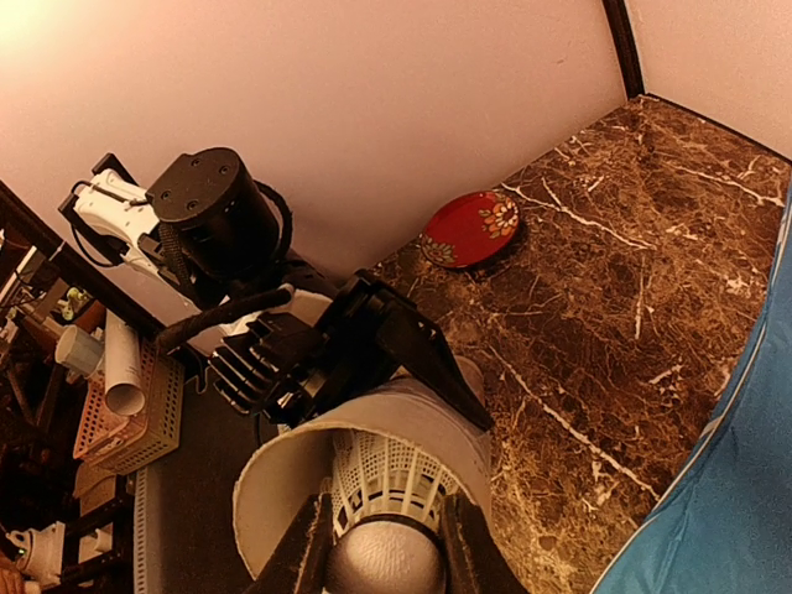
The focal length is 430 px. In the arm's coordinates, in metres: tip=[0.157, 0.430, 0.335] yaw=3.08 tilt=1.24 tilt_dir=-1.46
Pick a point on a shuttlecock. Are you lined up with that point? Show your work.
Shuttlecock: pixel (384, 485)
Going straight down, the gripper lands at: (551, 574)
Offset right in the image ≈ 0.002 m
Offset up in the image ≈ 0.006 m
Image right, in the arm's axes = (cos(yaw), sin(yaw)) = (cos(3.08), sin(3.08)) = (-0.998, 0.062)
Image up, in the arm's axes = (-sin(yaw), cos(yaw)) = (-0.062, -0.998)
Move = offset right × image right + offset up × image up = 0.002 × (-0.998, 0.062) + 0.006 × (-0.062, -0.998) = (-0.002, -0.006) m
Target = tip + move = (0.157, 0.430) + (-0.002, -0.006) = (0.155, 0.424) m
Distance to move = √((-0.002)² + (-0.006)²) = 0.006 m
Lined up (within 0.02 m)? 0.006 < 0.02, so yes
